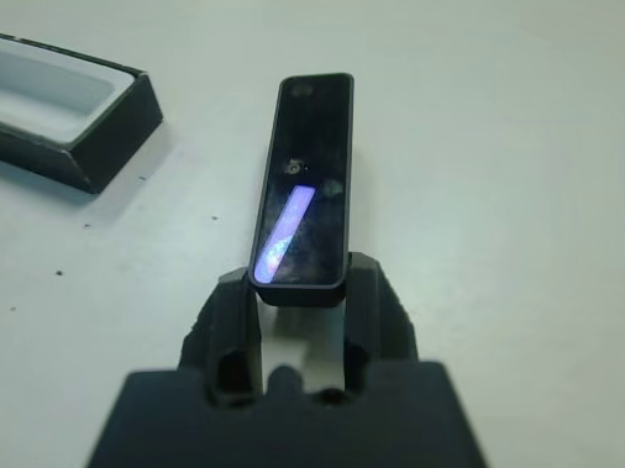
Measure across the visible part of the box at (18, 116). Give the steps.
Physical span ≈ 5.5 cm
Endpoints: (3, 159), (45, 45)
Span in pixels = √((45 - 3)² + (159 - 45)²) = 121 px
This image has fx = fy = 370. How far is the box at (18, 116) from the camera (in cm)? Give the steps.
Depth = focal length × physical span / span in pixels = 370 × 5.5 / 121 = 16.8 cm
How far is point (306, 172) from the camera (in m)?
0.121
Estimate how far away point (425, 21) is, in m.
0.217
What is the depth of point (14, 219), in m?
0.151
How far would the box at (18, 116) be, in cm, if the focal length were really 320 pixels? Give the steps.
Depth = focal length × physical span / span in pixels = 320 × 5.5 / 121 = 14.5 cm
